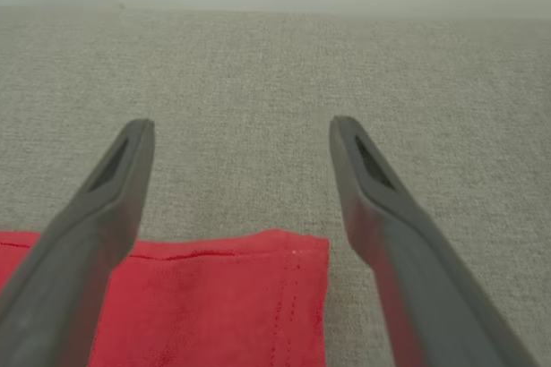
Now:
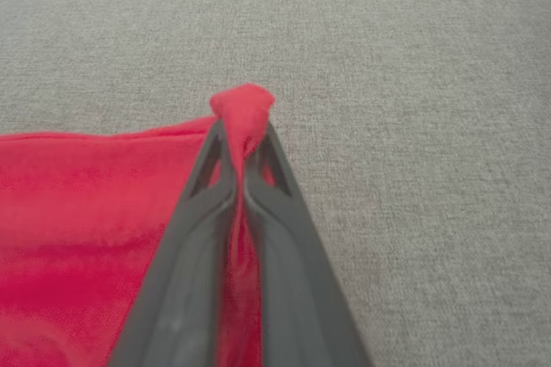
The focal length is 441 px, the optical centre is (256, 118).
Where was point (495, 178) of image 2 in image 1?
[523, 294]
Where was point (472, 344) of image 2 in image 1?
out of view
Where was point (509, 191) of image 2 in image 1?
[536, 308]
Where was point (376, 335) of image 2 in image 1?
out of view
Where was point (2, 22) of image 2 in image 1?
[29, 73]
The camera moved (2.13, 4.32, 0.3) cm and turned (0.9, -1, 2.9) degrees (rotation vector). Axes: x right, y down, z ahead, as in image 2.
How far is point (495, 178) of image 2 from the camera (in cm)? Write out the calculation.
In image 1: (523, 294)
Lens distortion: small
With the camera's turn undone = (523, 294) rotated by (-0.9, 1, -2.9) degrees = (544, 290)
Disparity in y = 290 − 178 = 112 px
Pixels from centre = 290 − 118 = 172 px
Depth = (focal length × move down − pixels from centre × move ahead) / disparity = (441 × 4.32 − 172 × 0.3) / 112 = (1905.12 − 51.6) / 112 = 1853.52 / 112 = 16.5 cm
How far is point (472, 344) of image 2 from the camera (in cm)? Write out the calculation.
In image 1: out of view, so can't triangulate
Depth ≈ 12.6 cm
